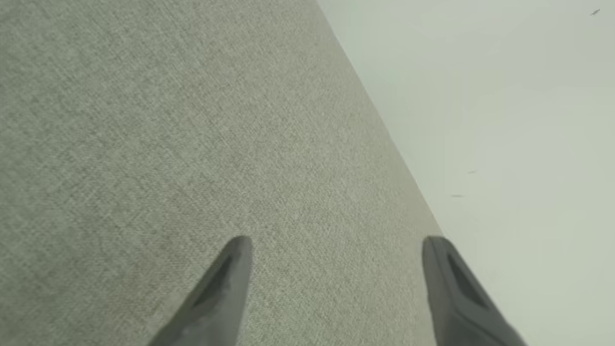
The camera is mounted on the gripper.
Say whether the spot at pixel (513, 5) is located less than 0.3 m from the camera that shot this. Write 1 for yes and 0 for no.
0
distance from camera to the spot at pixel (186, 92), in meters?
0.183 m.
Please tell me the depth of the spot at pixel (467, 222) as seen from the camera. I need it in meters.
0.660 m.
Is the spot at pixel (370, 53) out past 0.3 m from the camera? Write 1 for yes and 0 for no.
1
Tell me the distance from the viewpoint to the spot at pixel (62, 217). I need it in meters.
0.129 m.
